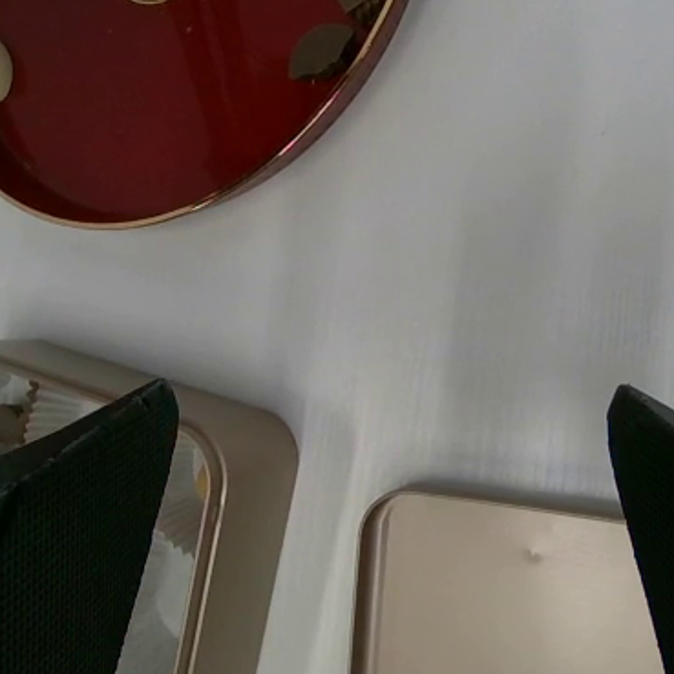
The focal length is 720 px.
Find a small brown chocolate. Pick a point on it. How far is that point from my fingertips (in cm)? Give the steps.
Where the fingertips would meet: pixel (389, 401), depth ≈ 14.9 cm
Small brown chocolate: pixel (324, 52), depth ≈ 30.0 cm
Ahead = object depth − fingertip depth = 30.0 − 14.9 = 15.1 cm
Right of the fingertips ≈ -3.0 cm
Down from the fingertips ≈ -12.9 cm
Straight-line distance = √(ahead² + right² + down²) = √(15.1² + (-3.0)² + (-12.9)²) = 20.1 cm
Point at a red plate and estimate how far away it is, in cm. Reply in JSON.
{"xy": [154, 101], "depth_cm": 34.7}
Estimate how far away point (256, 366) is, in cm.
32.3
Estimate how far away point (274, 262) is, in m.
0.322
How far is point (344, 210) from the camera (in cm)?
31.0
